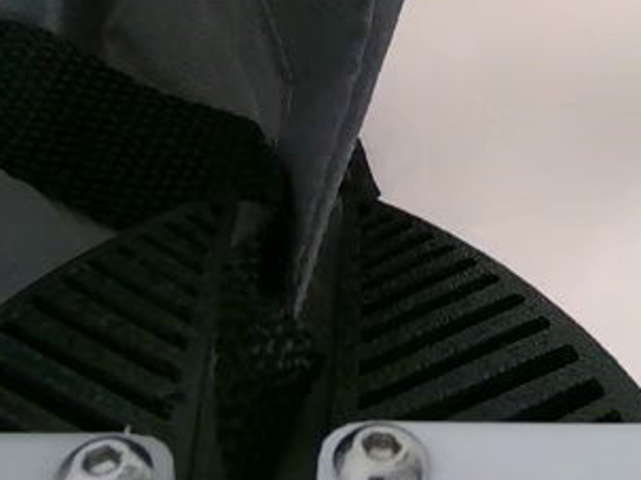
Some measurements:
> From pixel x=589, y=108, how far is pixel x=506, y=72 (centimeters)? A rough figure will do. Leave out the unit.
5
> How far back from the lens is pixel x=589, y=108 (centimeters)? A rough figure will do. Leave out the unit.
41
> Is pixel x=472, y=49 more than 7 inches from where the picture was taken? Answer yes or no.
Yes
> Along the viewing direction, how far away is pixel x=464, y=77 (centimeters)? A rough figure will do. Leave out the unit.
38
